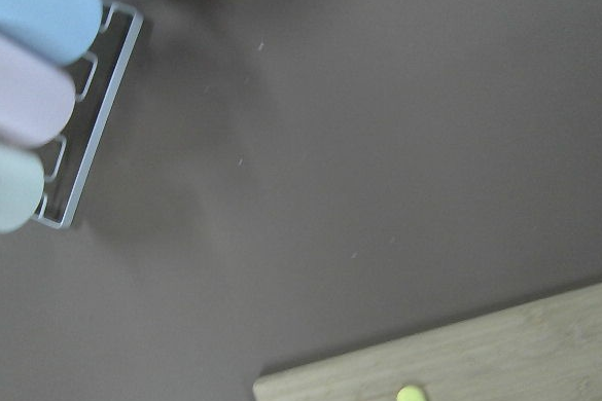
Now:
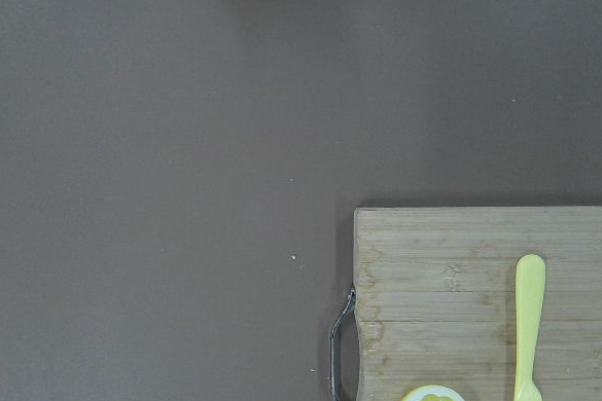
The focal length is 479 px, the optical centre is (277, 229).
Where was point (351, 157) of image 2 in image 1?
[242, 339]
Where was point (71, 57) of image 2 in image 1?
[32, 325]
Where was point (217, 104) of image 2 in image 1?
[134, 328]
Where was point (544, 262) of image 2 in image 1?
[421, 390]
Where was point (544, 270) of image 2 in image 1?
[424, 397]
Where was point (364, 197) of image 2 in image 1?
[263, 367]
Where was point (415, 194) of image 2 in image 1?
[301, 354]
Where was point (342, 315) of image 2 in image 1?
out of view
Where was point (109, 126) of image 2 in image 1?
[69, 366]
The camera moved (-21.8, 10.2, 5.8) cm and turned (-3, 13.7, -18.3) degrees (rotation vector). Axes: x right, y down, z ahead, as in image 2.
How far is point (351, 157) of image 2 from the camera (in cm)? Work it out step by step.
Same point in image 1: (242, 339)
Lens distortion: small
With the camera's turn undone = (242, 339) rotated by (3, -13.7, 18.3) degrees = (94, 283)
Shift in x = 94 - 351 = -257 px
Pixels from centre = 94 - 277 = -183 px
Depth = (focal length * move right - pixels from centre * move ahead) / shift = (479 * (-21.8) - (-183) * 5.8) / (-257) = (-10442.2 - (-1061.4)) / (-257) = -9380.8 / (-257) = 36.5 cm
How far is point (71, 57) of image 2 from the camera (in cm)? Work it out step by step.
Same point in image 1: (32, 325)
Lens distortion: small
With the camera's turn undone = (32, 325) rotated by (3, -13.7, 18.3) degrees = (-151, 198)
Shift in x = -151 - 71 = -222 px
Pixels from centre = -151 - 277 = -428 px
Depth = (focal length * move right - pixels from centre * move ahead) / shift = (479 * (-21.8) - (-428) * 5.8) / (-222) = (-10442.2 - (-2482.4)) / (-222) = -7959.8 / (-222) = 35.9 cm
